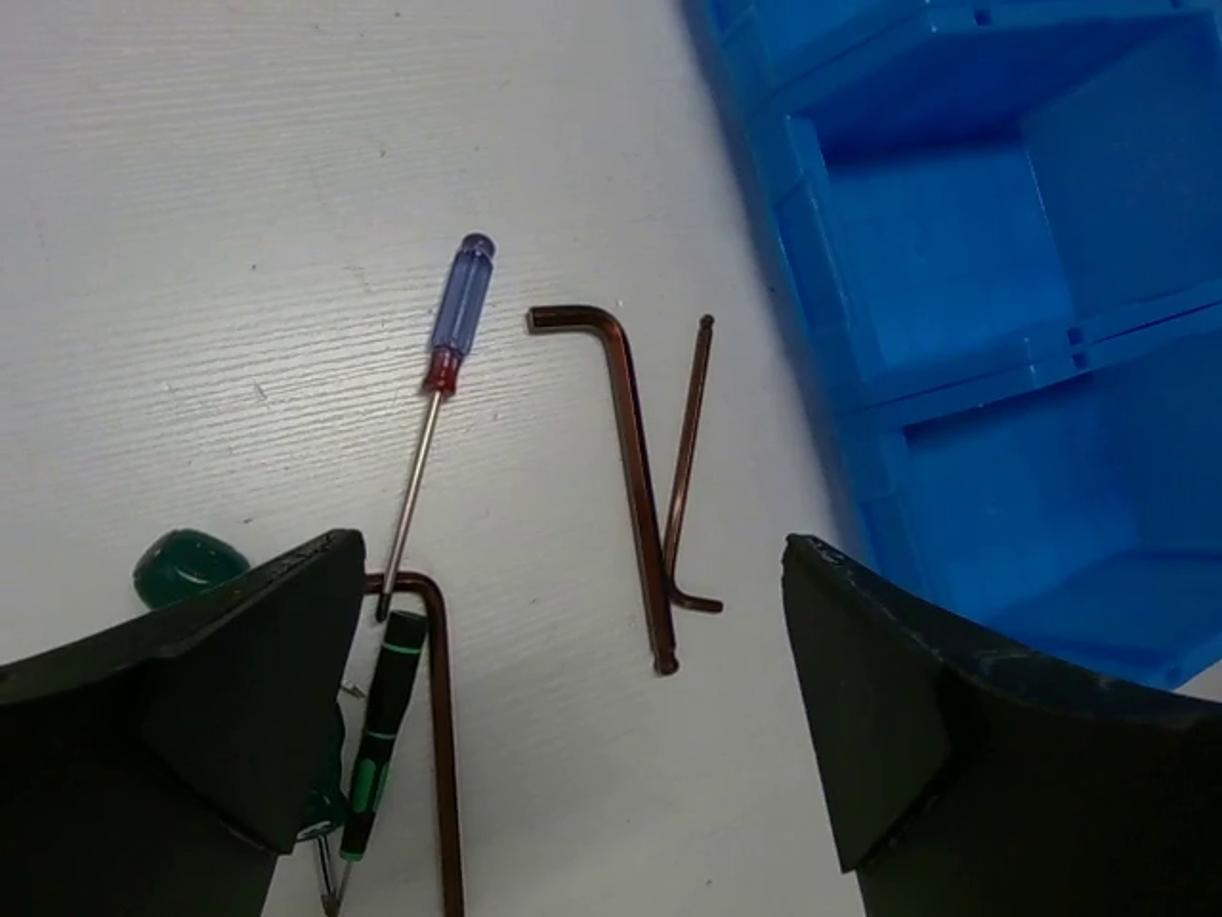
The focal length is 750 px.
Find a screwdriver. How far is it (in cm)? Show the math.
Location: (464, 295)
Edge pixels: (376, 603), (481, 236)
Apparent span = √((481 − 376)² + (603 − 236)²) = 382 px
True span ≈ 16.7 cm
Depth = focal length × true span ÷ apparent span = 750 × 16.7 ÷ 382 = 32.8 cm
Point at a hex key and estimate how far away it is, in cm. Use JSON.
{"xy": [545, 319], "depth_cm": 34.4}
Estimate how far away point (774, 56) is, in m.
0.343
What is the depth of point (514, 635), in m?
0.333
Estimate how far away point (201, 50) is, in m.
0.308
